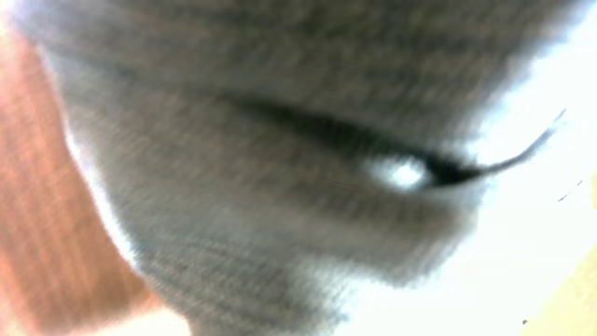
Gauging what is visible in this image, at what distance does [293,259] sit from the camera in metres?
0.069

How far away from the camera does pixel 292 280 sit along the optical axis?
7.0cm
